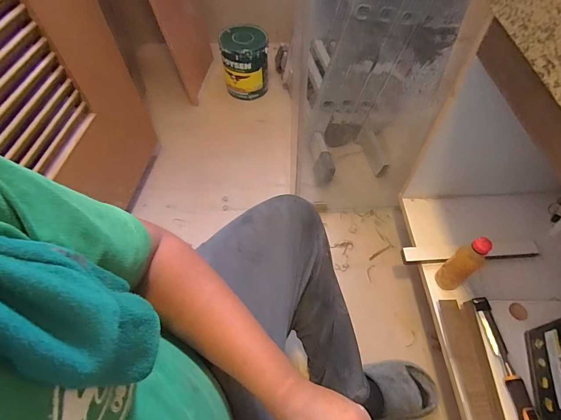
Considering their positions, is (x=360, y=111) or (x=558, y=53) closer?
(x=558, y=53)

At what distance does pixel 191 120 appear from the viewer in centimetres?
134.0

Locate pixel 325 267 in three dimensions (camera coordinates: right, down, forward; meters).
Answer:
(0.083, 0.104, 0.617)

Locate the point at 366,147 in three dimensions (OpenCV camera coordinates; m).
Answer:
(0.303, -0.222, 1.167)

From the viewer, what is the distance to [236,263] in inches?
21.18

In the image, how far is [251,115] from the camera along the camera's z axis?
4.279 feet

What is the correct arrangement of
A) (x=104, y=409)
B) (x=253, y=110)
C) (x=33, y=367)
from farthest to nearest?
(x=253, y=110), (x=104, y=409), (x=33, y=367)

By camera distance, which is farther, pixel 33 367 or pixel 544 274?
pixel 544 274

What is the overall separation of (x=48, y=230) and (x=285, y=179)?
0.879 m

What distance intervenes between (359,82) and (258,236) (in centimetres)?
66.0

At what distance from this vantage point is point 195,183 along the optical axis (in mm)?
1150

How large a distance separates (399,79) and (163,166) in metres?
0.819

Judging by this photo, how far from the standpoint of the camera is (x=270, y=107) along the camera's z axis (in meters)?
1.296

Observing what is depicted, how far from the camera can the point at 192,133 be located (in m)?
1.308

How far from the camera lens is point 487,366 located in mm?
617

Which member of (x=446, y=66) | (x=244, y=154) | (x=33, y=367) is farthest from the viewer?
(x=244, y=154)

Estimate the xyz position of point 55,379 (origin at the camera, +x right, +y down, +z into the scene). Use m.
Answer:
(-0.121, 0.091, 0.190)

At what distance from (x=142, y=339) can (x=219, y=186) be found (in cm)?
92.0

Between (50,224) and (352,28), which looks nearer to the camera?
(50,224)

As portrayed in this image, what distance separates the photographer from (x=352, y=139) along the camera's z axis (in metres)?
1.175

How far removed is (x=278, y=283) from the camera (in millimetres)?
522

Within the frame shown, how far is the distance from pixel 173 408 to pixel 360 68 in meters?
0.911

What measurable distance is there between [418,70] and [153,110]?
1092 millimetres
